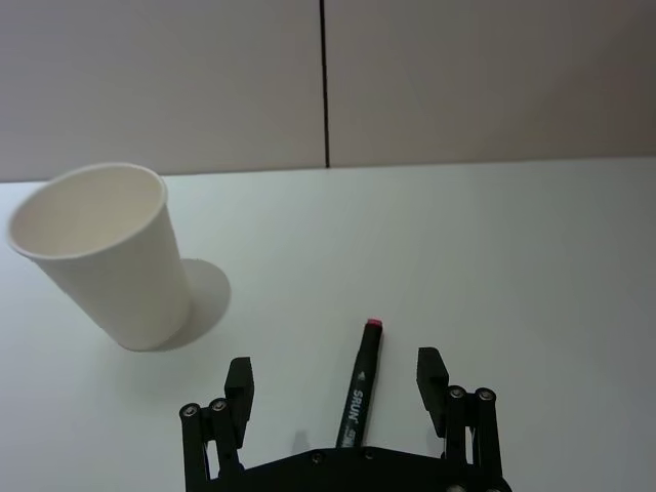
**Ignore everything else; how wide is the white paper cup at (109, 255)?
a. 0.125m
b. 0.219m**
a

